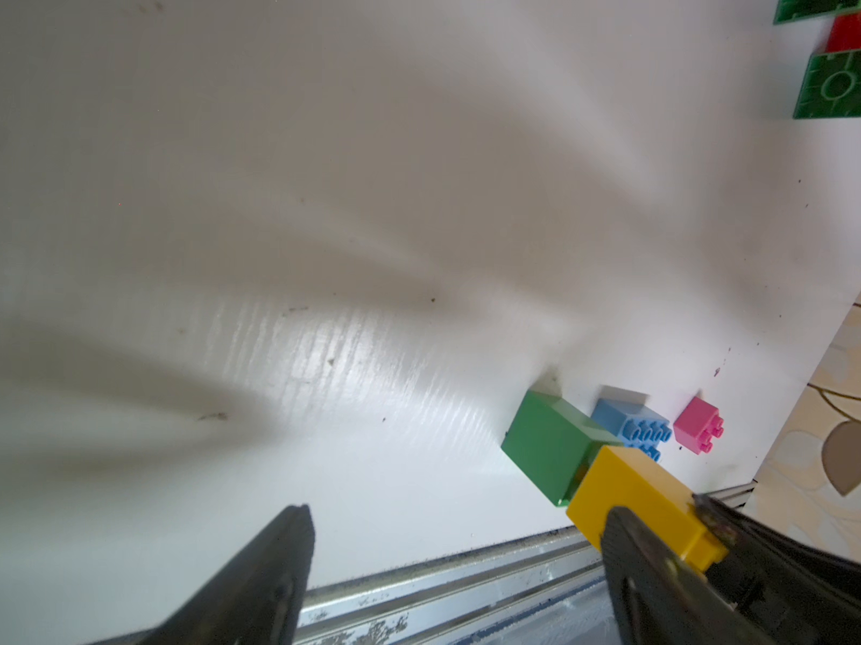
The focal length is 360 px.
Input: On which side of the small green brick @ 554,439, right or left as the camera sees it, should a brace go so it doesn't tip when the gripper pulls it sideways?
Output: left
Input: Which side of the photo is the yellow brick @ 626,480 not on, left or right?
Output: left
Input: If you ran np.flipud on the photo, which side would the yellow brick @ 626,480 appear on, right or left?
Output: right
